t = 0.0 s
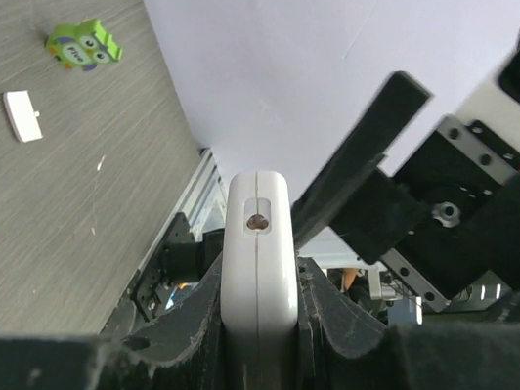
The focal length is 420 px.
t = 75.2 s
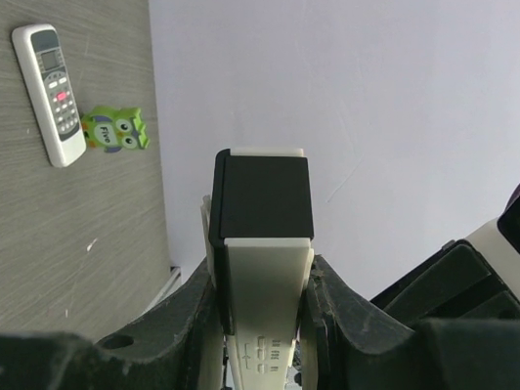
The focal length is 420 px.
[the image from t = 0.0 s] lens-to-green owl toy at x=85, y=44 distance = 461 mm
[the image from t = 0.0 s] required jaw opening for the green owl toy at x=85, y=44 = 76 mm
